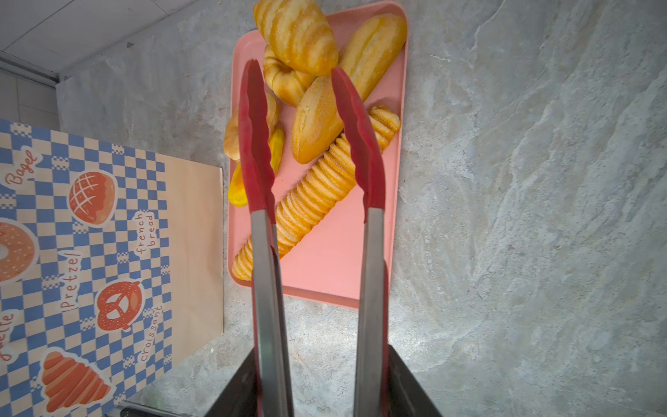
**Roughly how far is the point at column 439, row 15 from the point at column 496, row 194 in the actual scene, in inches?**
Somewhere around 8.6 inches.

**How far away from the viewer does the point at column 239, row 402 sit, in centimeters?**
I'd estimate 6.9 centimeters.

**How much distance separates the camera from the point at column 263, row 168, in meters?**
Approximately 0.099 meters.

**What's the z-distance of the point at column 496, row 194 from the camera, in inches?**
Somewhere near 11.0 inches.

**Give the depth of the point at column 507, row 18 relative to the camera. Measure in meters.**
Looks like 0.268 meters.

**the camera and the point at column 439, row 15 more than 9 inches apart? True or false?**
True

